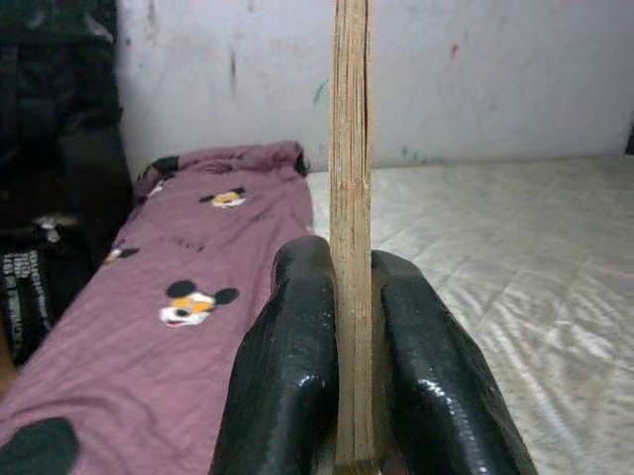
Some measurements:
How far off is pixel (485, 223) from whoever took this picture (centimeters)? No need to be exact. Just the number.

102

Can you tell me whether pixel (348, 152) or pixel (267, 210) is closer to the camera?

pixel (348, 152)

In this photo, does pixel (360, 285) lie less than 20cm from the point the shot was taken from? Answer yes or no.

yes

